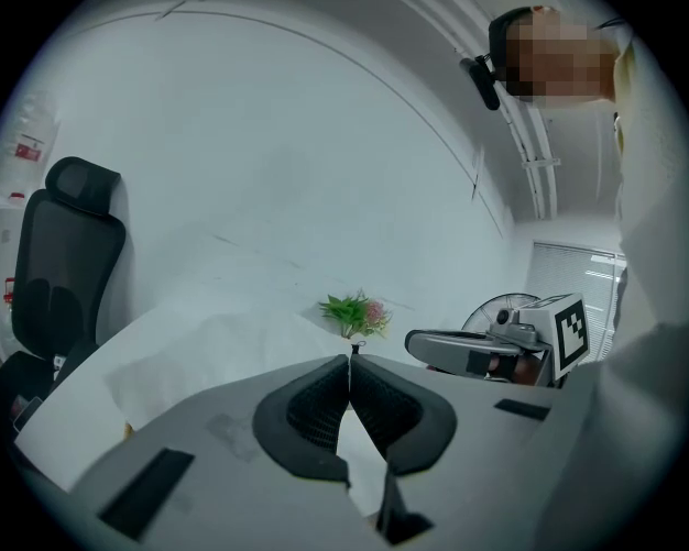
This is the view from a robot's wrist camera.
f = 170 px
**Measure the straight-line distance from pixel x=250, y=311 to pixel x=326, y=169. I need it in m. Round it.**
0.60 metres

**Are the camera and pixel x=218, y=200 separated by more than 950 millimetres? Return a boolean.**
False

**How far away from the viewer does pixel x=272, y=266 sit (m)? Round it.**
0.56 metres

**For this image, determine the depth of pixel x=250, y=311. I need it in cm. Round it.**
55 centimetres

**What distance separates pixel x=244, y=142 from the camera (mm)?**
421 millimetres

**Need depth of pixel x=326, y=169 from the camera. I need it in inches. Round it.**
22 inches

